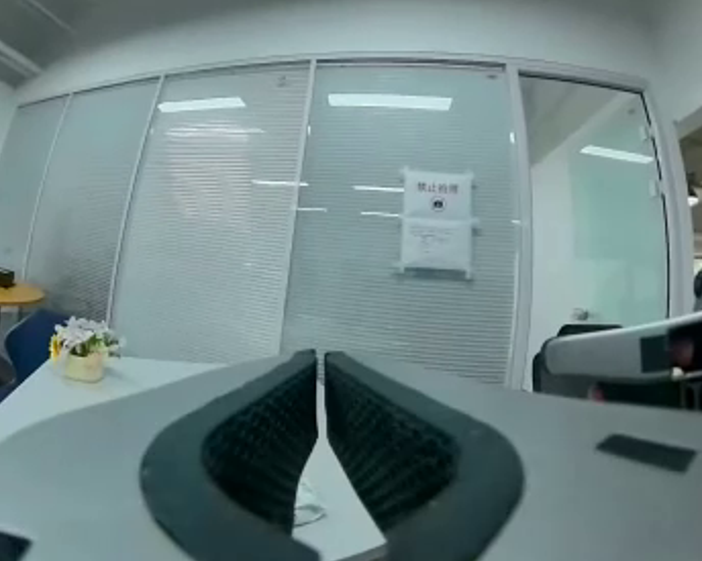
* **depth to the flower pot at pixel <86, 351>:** 83cm.
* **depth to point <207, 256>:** 160cm.
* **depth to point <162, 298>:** 166cm.
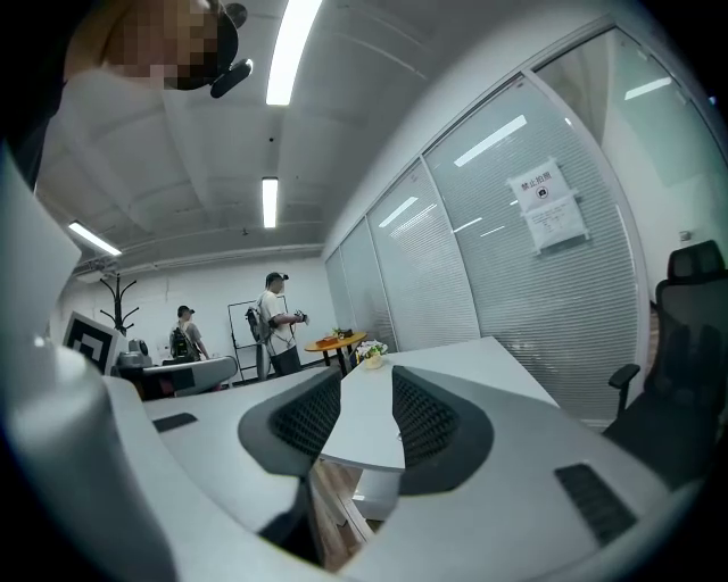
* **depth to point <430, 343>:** 172cm.
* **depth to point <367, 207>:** 223cm.
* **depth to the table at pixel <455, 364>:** 86cm.
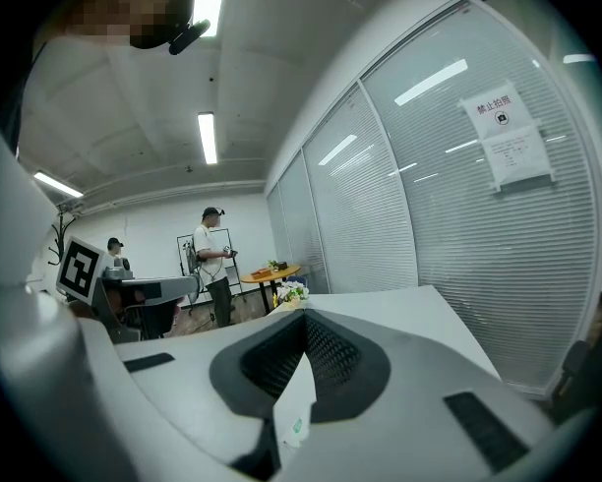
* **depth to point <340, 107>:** 111cm.
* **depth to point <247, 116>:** 240cm.
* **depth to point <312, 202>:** 193cm.
